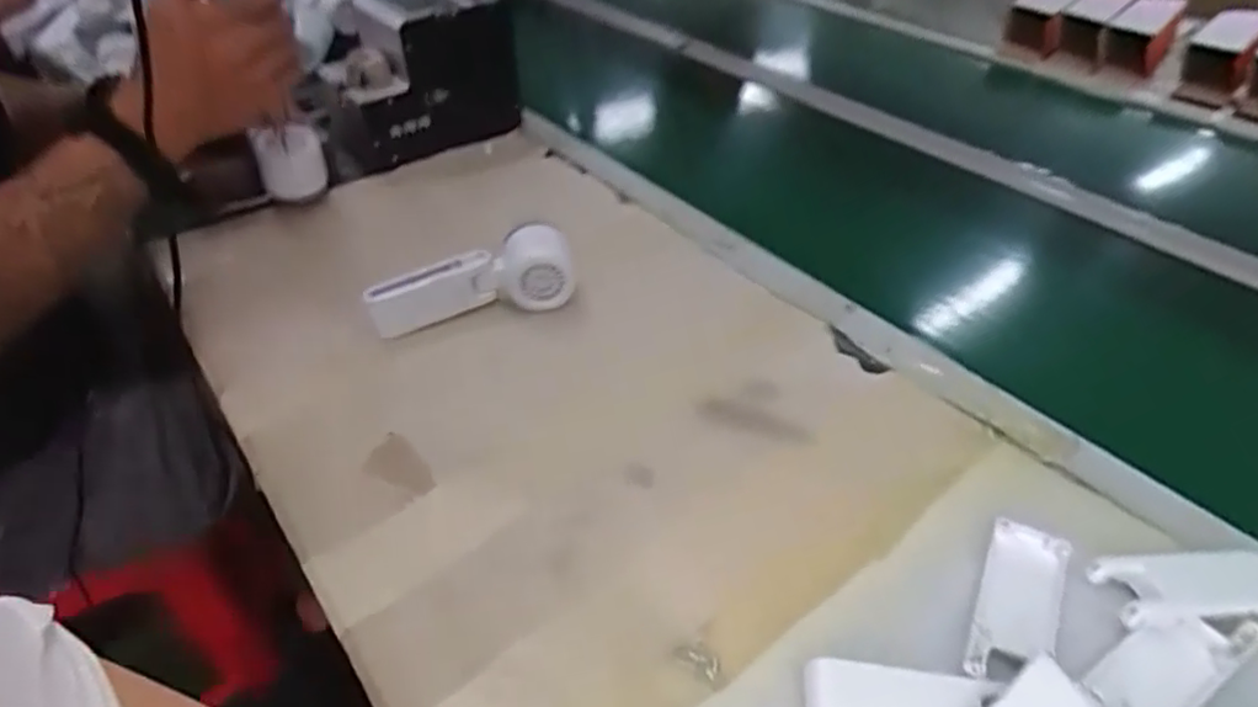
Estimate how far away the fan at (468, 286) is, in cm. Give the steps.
Edges: (377, 332), (571, 254)
True size ≈ 17.1 cm
Apparent size = sqrt((571 - 377)^2 + (332 - 254)^2) = 209 px
Focal length ≈ 730 px
Distance = focal length * true size / apparent size = 730 * 17.1 / 209 = 59.7 cm
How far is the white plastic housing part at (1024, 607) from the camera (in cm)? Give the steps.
Edges: (1017, 521), (983, 678)
True size ≈ 8.6 cm
Apparent size = sqrt((1017 - 983)^2 + (678 - 521)^2) = 161 px
Distance = focal length * true size / apparent size = 730 * 8.6 / 161 = 39.0 cm
